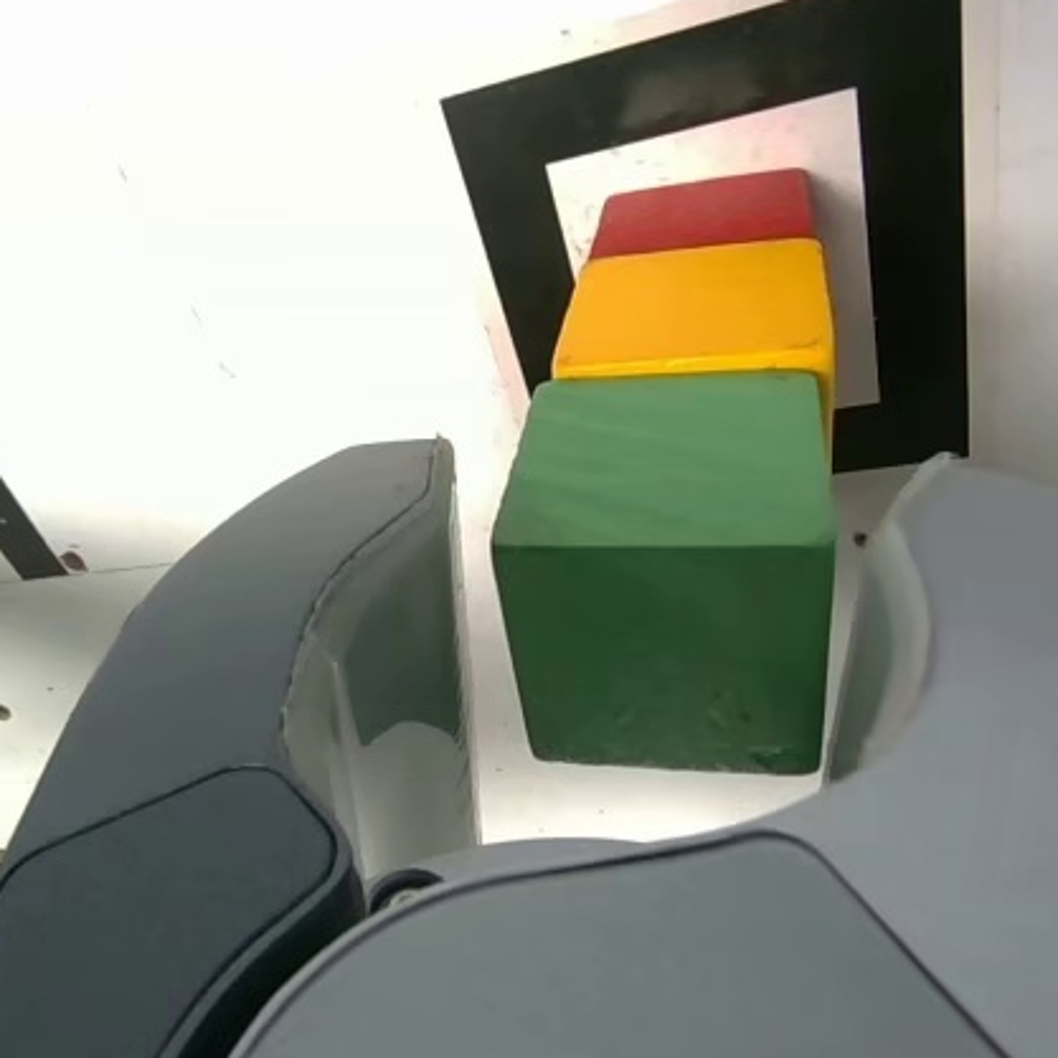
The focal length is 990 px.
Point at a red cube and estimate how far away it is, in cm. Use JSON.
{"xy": [706, 204], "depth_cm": 19.2}
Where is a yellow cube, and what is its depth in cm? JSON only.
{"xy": [691, 313], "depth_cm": 15.3}
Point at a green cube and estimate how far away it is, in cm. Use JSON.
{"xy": [666, 569], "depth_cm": 11.0}
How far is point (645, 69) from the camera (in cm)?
19.3
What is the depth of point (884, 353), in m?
0.22
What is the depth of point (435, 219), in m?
0.22
